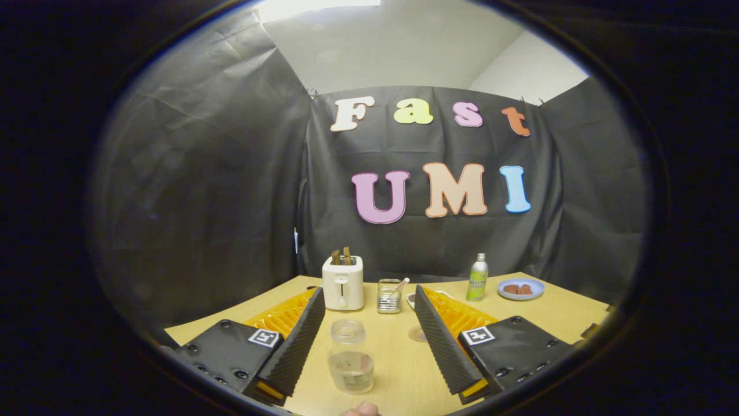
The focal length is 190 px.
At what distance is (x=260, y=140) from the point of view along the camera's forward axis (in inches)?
24.95

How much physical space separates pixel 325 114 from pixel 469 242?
129.1 centimetres

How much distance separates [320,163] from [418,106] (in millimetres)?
782

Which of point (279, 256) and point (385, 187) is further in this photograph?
point (385, 187)

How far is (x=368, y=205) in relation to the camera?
101.6cm

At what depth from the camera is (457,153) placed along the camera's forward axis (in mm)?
969

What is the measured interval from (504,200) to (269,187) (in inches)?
46.89

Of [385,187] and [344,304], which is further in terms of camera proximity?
[385,187]

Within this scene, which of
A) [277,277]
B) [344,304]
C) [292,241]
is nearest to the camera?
[344,304]

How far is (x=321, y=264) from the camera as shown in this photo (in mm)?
1000

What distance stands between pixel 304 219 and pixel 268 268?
16.51 inches

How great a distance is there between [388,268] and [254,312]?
70.5 centimetres

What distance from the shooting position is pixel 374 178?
1.024 m

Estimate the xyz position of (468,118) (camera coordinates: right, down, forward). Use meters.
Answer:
(0.615, -0.736, 0.981)

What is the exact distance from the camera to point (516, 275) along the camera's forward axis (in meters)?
0.687

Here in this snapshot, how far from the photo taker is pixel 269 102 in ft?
2.074

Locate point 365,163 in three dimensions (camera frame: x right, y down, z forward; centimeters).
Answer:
(-5.7, -34.2, 104.2)

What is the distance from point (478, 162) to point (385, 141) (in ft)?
1.841

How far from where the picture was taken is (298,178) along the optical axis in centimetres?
96.2

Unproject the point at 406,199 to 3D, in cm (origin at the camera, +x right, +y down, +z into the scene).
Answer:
(16.6, -9.9, 98.3)

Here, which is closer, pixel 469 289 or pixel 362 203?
pixel 469 289

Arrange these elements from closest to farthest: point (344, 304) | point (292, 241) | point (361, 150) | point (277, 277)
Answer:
point (344, 304) → point (277, 277) → point (292, 241) → point (361, 150)

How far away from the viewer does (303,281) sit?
2.520ft
